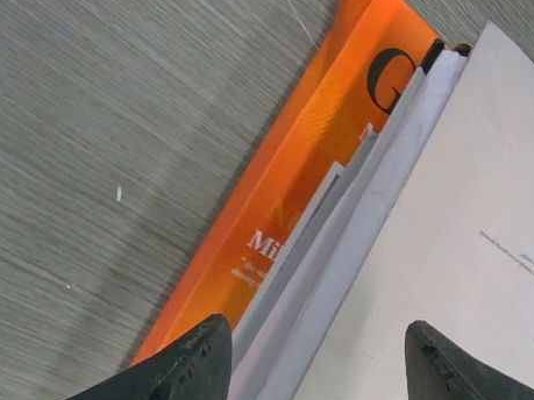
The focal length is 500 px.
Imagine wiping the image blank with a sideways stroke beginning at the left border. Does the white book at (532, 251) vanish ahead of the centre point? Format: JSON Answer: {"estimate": "no"}
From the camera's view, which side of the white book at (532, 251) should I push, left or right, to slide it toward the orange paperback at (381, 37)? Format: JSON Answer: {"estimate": "right"}
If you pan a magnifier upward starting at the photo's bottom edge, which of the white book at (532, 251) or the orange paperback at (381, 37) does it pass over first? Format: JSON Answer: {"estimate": "the white book"}
